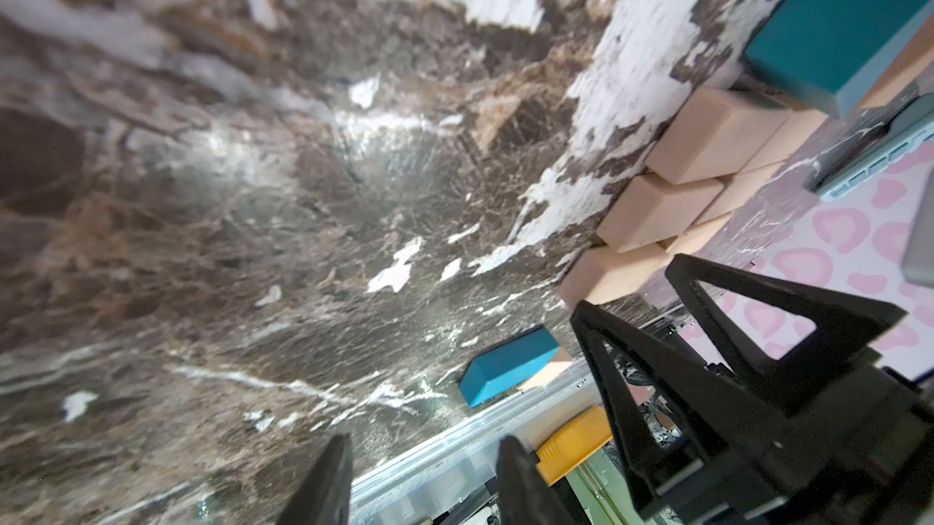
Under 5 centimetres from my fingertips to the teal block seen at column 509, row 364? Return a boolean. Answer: false
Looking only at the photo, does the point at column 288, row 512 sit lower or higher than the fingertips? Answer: lower
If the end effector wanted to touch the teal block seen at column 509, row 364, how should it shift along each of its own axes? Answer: right 4.7 centimetres / down 6.0 centimetres / forward 9.5 centimetres
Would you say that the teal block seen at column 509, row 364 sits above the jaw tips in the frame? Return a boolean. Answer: true
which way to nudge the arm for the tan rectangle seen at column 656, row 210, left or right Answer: right
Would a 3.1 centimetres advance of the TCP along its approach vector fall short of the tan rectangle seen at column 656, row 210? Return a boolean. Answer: true
